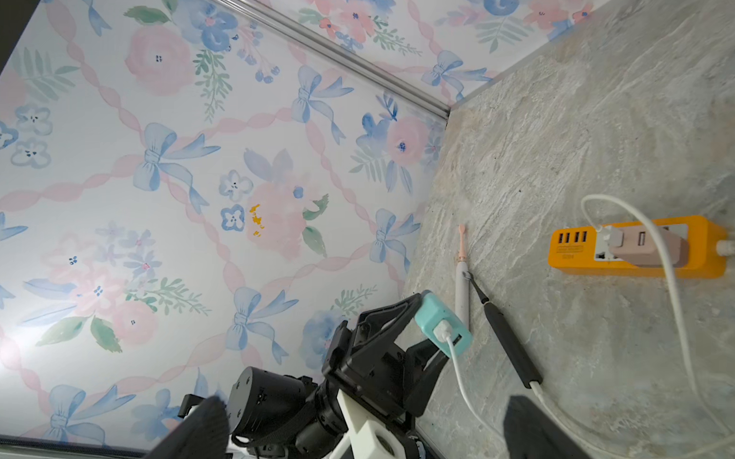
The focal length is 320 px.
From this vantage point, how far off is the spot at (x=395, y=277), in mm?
909 millimeters

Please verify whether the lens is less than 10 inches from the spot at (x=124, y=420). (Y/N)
N

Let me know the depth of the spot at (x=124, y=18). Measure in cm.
71.4 centimeters

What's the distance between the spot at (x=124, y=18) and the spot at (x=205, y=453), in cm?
94.1 centimeters

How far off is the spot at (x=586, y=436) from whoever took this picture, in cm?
34.7 centimeters

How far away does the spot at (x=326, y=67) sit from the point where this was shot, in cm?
86.6 centimeters

